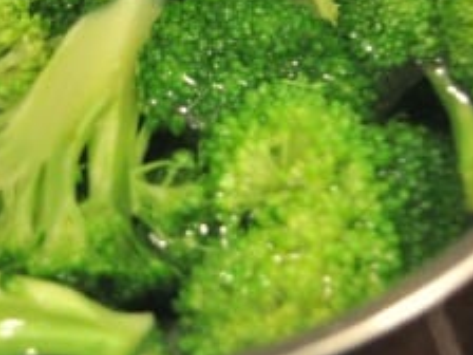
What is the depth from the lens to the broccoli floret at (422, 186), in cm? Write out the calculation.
Edges: (391, 119), (425, 260)
Physical size across the line of sight ~ 2.3 cm
Size in the image = sqrt((425 - 391)**2 + (260 - 119)**2) = 145 px
Focal length ~ 3330 px
Depth = focal length * physical size / size in the image = 3330 * 2.3 / 145 = 52.8 cm
